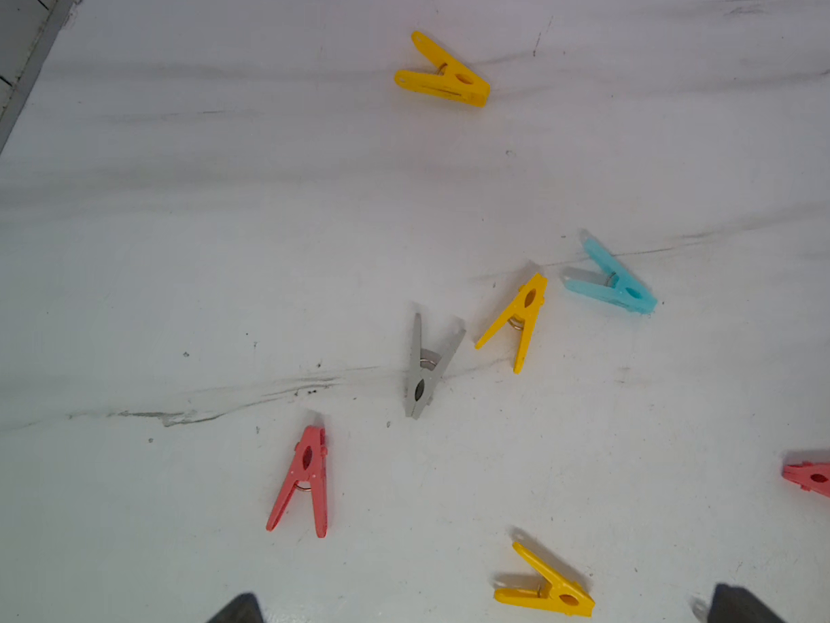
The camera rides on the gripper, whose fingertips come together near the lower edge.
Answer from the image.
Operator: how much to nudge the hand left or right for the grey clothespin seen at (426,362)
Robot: Left: 2.7 centimeters.
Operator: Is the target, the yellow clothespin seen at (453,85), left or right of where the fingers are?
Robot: Left.
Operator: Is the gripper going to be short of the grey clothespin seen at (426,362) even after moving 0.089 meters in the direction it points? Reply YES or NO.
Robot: YES.
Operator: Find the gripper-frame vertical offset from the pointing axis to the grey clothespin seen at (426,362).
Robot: Down: 3.9 centimeters.
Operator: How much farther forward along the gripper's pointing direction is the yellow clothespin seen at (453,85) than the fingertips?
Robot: 24.8 centimeters.
